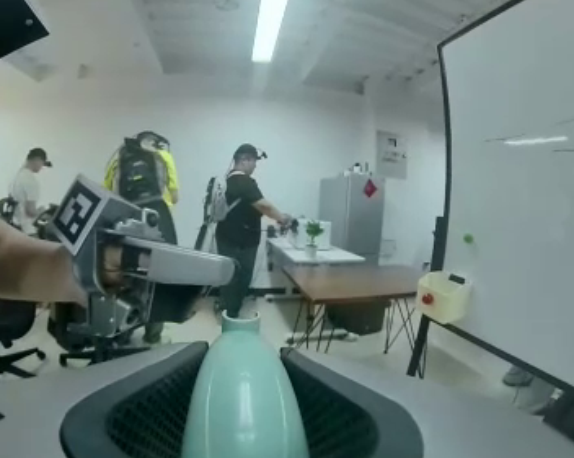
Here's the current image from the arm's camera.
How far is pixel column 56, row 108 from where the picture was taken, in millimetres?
Pixel column 56, row 108 sits about 2464 mm away.
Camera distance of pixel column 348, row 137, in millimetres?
3607 mm or so.
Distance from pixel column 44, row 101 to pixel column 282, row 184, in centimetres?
398.2 cm or so.
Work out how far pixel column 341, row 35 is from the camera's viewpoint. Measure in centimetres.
I'd estimate 255.8 cm.
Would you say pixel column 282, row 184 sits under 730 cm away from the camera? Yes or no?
yes
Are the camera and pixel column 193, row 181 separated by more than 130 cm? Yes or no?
yes
